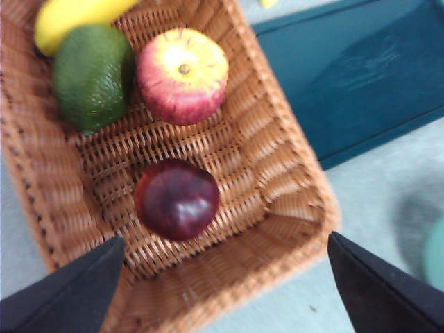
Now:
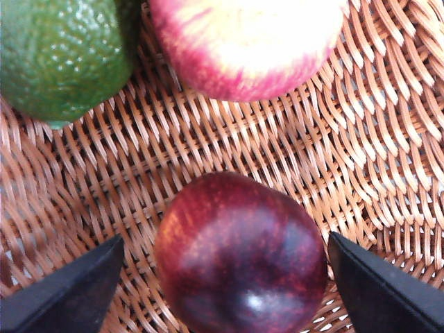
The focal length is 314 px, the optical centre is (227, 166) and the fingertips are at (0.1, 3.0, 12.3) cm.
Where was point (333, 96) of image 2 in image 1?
[237, 126]
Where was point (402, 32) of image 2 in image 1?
[259, 93]
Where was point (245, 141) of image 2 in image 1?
[189, 150]
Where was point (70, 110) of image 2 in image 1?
[96, 125]
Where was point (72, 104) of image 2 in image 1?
[97, 122]
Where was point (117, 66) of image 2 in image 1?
[120, 105]
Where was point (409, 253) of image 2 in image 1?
[284, 213]
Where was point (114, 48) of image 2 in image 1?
[119, 97]
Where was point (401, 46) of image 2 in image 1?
[260, 99]
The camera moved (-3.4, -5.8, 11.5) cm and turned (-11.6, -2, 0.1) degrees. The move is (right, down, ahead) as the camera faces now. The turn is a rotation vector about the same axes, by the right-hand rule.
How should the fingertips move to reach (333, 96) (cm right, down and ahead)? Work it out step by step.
Match in image 1: (237, 126)
Lens distortion: small
Corrected for the turn = (237, 126) rotated by (11.6, 2, -0.1) degrees = (249, 59)
Parallax in x = 249 - 333 = -84 px
Pixels from centre = 249 - 227 = 22 px
Depth = (focal length * move right - pixels from centre * move ahead) / parallax = (314 * (-3.4) - 22 * 11.5) / (-84) = (-1067.6 - 253) / (-84) = -1320.6 / (-84) = 15.7 cm
Right of the camera = (x - centre x) * depth / focal length = (333 - 227) * 15.7 / 314 = 5.3 cm
Down from the camera = (y - centre y) * depth / focal length = (96 - 166) * 15.7 / 314 = -3.5 cm
From the fingertips = (right, down, depth) - fingertips = (5.3, -3.5, 15.7) - (0.1, 3.0, 12.3) = (5.2, -6.5, 3.4) cm
Between the fingers? no
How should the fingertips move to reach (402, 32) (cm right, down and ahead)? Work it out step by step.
Match in image 1: (259, 93)
Lens distortion: small
Corrected for the turn = (259, 93) rotated by (11.6, 2, -0.1) degrees = (273, 21)
Parallax in x = 273 - 402 = -129 px
Pixels from centre = 273 - 227 = 46 px
Depth = (focal length * move right - pixels from centre * move ahead) / parallax = (314 * (-3.4) - 46 * 11.5) / (-129) = (-1067.6 - 529) / (-129) = -1596.6 / (-129) = 12.4 cm
Right of the camera = (x - centre x) * depth / focal length = (402 - 227) * 12.4 / 314 = 6.9 cm
Down from the camera = (y - centre y) * depth / focal length = (32 - 166) * 12.4 / 314 = -5.3 cm
From the fingertips = (right, down, depth) - fingertips = (6.9, -5.3, 12.4) - (0.1, 3.0, 12.3) = (6.8, -8.3, 0.1) cm
Between the fingers? no
